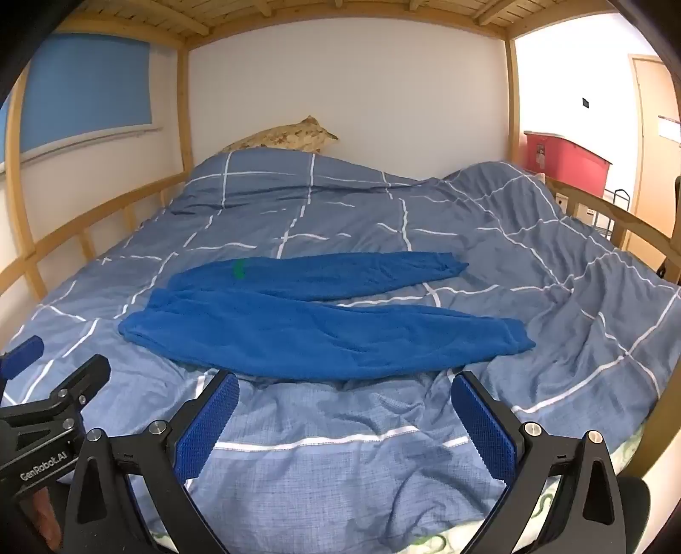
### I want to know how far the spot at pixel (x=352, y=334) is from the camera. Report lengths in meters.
0.349 meters.

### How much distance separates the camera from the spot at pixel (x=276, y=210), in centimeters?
82.1 centimeters.

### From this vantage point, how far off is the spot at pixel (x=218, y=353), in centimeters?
30.6 centimeters.

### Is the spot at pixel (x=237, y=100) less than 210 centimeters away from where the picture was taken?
Yep.

